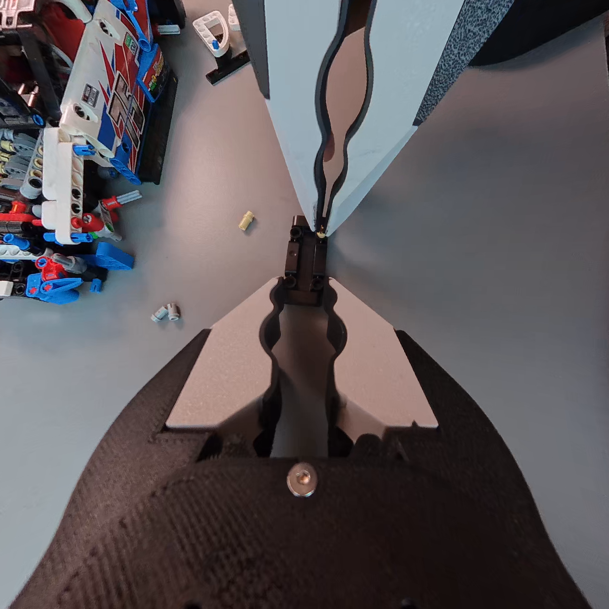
| the spot at pixel <85, 205> z-depth | 151 millimeters |
| the spot at pixel <123, 439> z-depth | 60 millimeters |
| the spot at pixel <288, 239> z-depth | 165 millimeters |
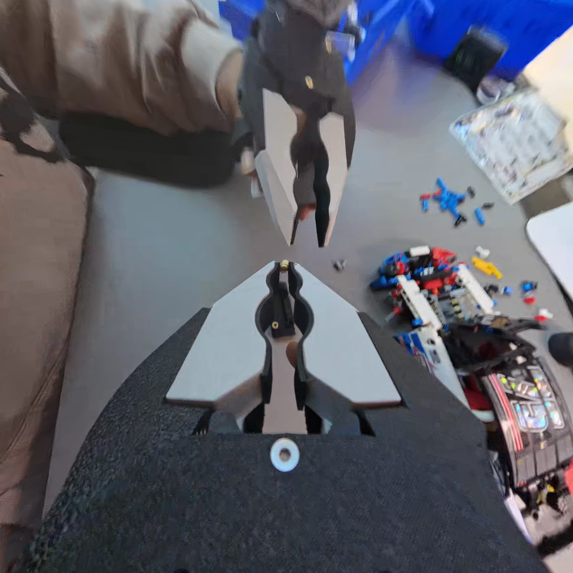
| the spot at pixel <458, 266> z-depth | 272 millimeters |
| the spot at pixel <400, 256> z-depth | 271 millimeters |
| the spot at pixel <386, 32> z-depth | 380 millimeters |
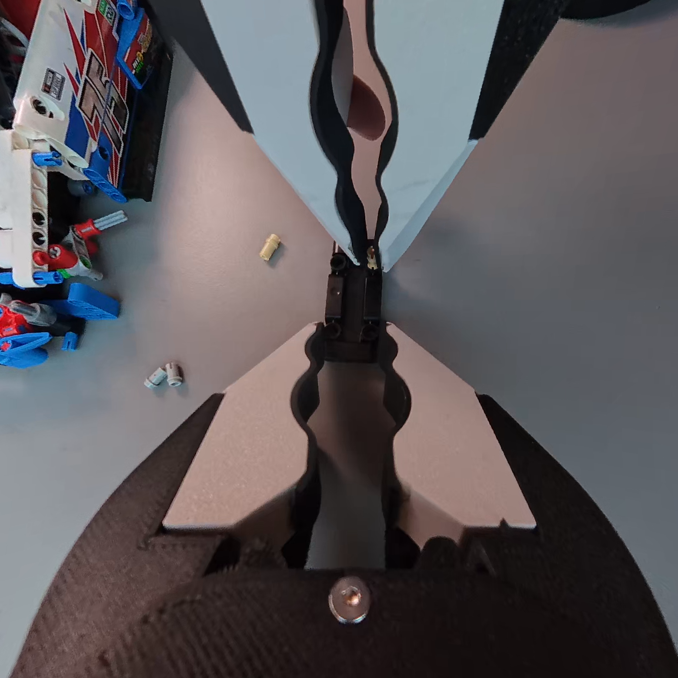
| the spot at pixel <498, 121> z-depth | 179 millimeters |
| the spot at pixel <211, 228> z-depth | 182 millimeters |
| the spot at pixel <546, 378> z-depth | 141 millimeters |
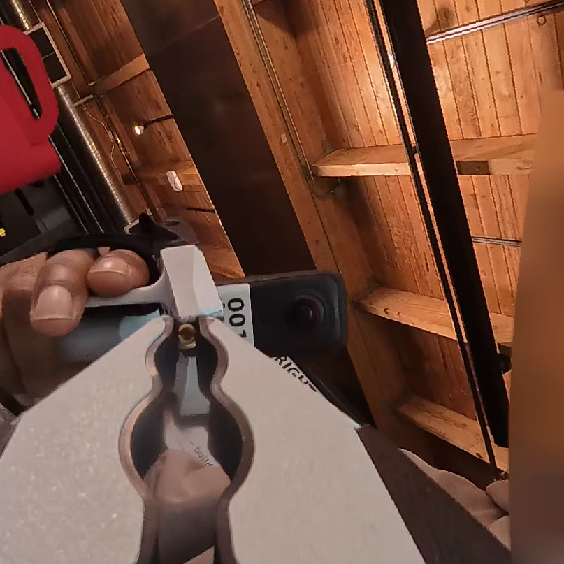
| the spot at pixel <189, 391> z-depth | 186 millimeters |
| the spot at pixel <237, 173> z-depth | 4443 millimeters |
| the spot at pixel <35, 432> z-depth | 85 millimeters |
